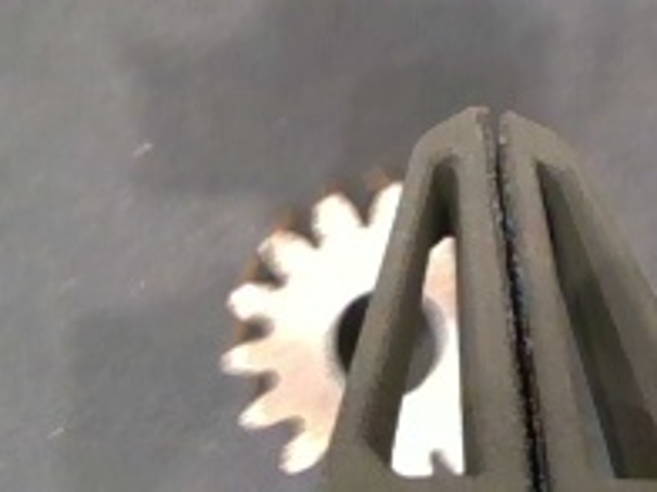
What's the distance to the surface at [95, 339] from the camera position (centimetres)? roughly 16.8cm
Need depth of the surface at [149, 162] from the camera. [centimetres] roughly 16.4cm
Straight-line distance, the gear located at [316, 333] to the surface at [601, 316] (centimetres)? roughly 6.2cm
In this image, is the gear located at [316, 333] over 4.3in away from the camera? yes
